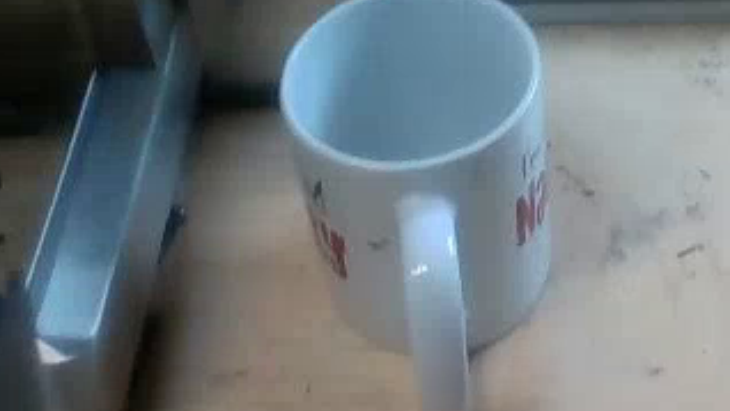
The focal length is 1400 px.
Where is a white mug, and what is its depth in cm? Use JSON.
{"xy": [416, 166], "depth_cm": 40.3}
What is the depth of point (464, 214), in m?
0.42
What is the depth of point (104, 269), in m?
0.44
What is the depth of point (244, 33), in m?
0.54
